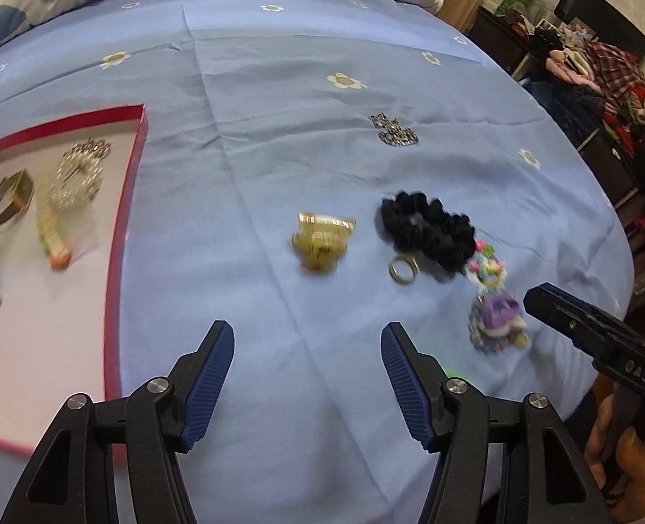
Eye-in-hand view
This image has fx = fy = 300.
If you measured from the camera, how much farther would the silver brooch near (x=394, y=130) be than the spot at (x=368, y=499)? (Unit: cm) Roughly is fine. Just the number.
19
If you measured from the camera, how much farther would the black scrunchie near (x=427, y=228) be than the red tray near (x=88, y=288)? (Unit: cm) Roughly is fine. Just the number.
7
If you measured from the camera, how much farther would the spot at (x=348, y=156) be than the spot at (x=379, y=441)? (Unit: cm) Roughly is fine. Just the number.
12
